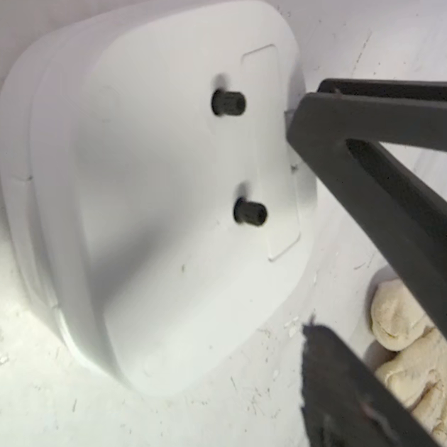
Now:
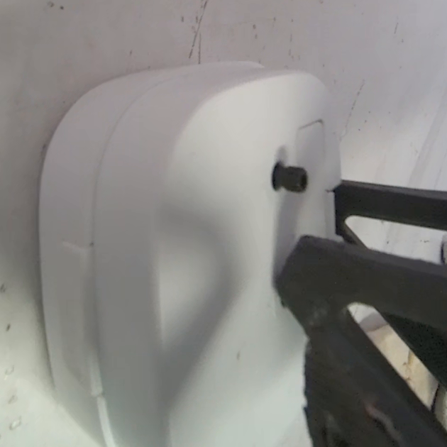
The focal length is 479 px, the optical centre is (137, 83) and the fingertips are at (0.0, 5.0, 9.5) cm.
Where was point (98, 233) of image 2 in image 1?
[33, 167]
